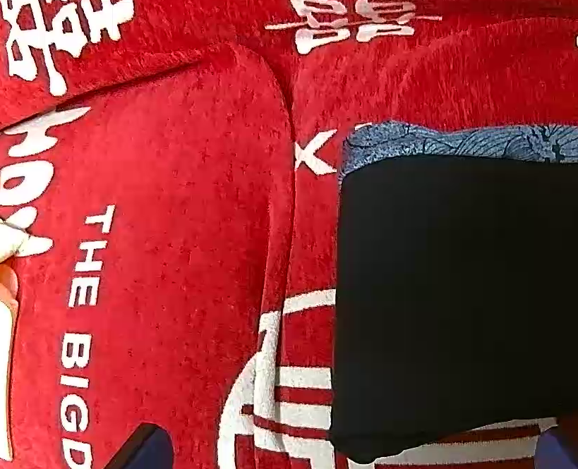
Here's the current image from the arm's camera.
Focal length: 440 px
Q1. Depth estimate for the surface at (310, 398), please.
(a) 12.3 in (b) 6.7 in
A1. (a)

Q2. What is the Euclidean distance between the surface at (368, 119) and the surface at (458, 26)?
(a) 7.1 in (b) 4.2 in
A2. (a)

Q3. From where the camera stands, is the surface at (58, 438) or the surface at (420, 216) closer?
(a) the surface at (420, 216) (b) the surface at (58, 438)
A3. (a)

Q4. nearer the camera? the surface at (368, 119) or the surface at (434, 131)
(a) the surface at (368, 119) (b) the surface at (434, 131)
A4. (b)

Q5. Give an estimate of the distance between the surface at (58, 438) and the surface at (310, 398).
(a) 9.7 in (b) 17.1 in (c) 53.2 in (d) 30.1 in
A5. (a)

